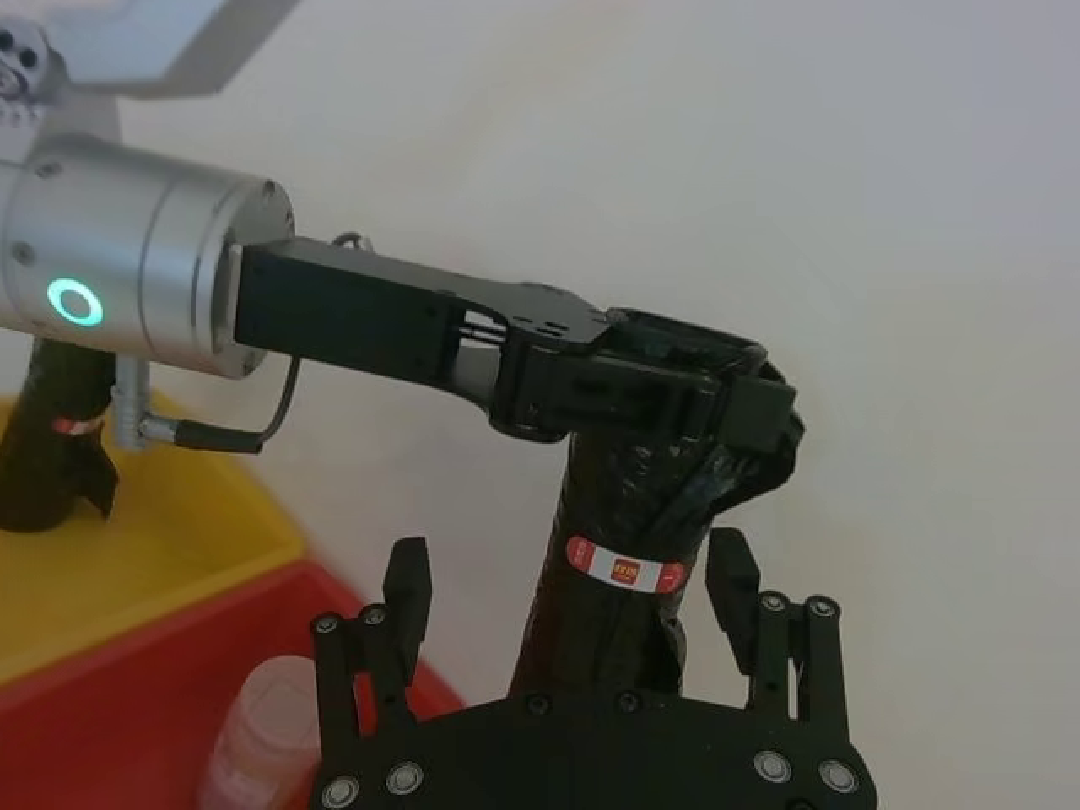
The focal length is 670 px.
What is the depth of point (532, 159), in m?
0.329
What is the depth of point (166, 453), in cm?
43.6
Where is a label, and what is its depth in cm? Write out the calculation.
Location: (623, 571)
Opposite edges: (565, 553), (683, 584)
Size in the image = sqrt((683 - 565)^2 + (584 - 553)^2) = 122 px
Actual size: about 3.6 cm
Depth = focal length * actual size / size in the image = 670 * 3.6 / 122 = 19.8 cm
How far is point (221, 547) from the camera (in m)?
0.421
